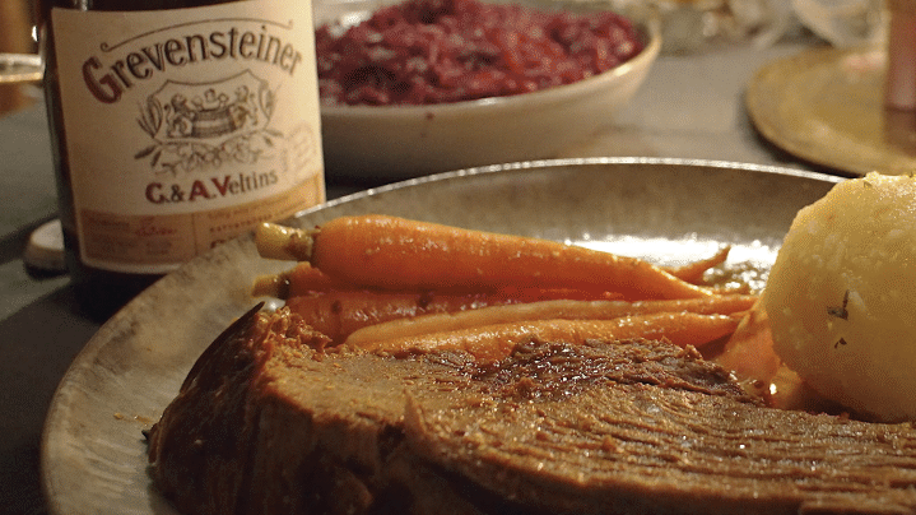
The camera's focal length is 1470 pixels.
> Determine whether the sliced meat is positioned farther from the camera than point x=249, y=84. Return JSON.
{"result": false}
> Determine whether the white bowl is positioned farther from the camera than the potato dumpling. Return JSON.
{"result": true}
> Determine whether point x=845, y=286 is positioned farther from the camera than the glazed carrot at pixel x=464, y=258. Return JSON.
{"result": false}
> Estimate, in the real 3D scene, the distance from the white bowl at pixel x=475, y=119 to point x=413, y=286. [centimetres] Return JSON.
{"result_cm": 11.0}
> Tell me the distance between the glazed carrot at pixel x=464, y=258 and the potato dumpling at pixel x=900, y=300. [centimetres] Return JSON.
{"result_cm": 12.5}
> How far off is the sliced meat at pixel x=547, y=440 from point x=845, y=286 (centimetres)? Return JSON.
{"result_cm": 8.9}
